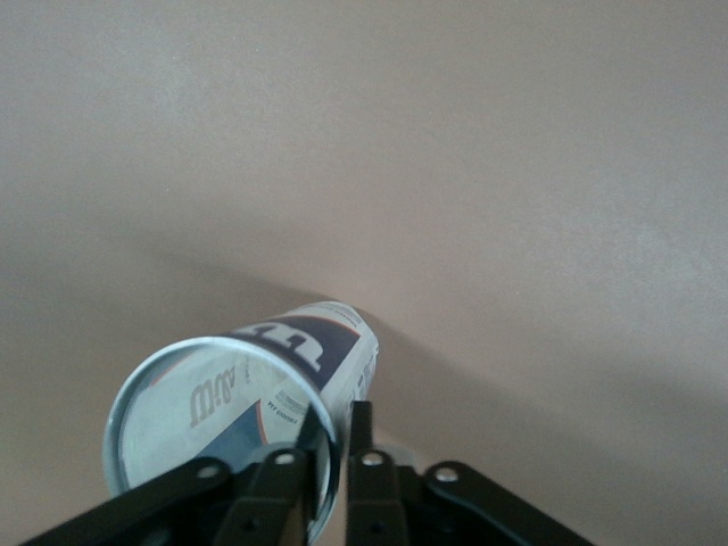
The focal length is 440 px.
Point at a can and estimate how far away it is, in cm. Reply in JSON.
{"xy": [231, 395], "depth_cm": 20.9}
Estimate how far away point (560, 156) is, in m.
0.31
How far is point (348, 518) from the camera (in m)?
0.09
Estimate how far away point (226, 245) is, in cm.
34.4
